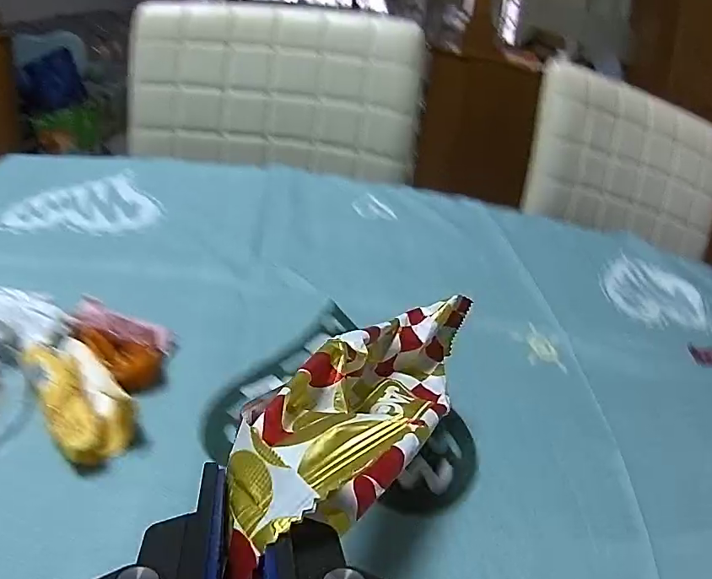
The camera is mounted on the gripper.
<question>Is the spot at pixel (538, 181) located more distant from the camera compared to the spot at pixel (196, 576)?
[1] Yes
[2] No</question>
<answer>1</answer>
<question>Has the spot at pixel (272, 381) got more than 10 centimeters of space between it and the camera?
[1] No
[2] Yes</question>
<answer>2</answer>
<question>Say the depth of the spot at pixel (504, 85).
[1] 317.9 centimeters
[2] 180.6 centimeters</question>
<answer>2</answer>
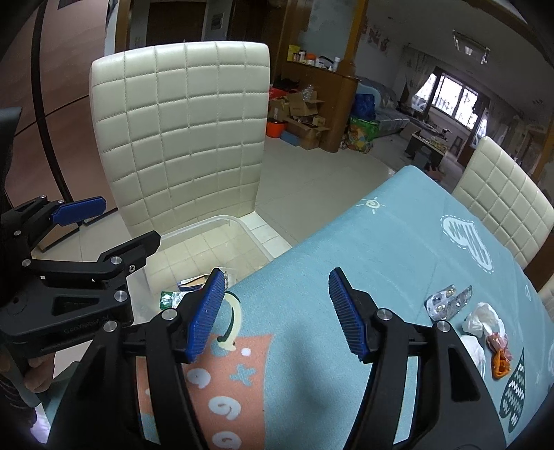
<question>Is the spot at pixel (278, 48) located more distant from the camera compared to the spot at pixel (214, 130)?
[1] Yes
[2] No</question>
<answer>1</answer>
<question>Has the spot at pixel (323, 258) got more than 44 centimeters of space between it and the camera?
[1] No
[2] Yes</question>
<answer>1</answer>
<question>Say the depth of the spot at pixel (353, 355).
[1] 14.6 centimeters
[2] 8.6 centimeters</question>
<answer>1</answer>
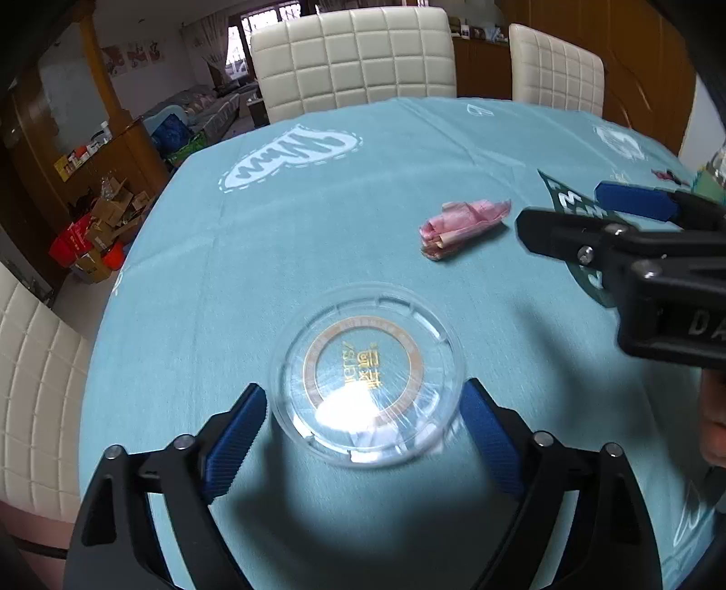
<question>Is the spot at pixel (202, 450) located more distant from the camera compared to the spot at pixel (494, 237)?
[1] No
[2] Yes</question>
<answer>1</answer>
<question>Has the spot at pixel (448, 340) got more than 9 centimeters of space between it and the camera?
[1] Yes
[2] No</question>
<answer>1</answer>
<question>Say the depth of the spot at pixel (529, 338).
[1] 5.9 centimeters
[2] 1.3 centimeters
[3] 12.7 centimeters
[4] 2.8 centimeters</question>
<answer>3</answer>
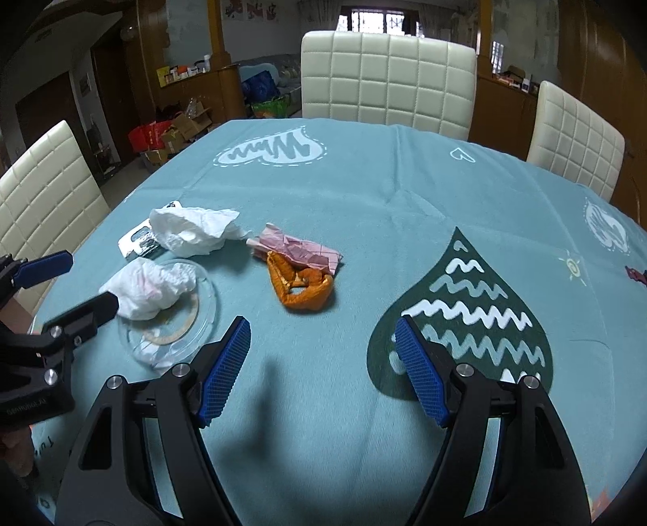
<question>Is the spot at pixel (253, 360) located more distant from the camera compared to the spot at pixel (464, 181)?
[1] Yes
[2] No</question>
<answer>2</answer>
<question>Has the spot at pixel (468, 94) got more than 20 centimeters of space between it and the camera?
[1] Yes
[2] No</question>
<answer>1</answer>
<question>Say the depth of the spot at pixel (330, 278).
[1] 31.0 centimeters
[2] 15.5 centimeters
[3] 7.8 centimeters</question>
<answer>2</answer>
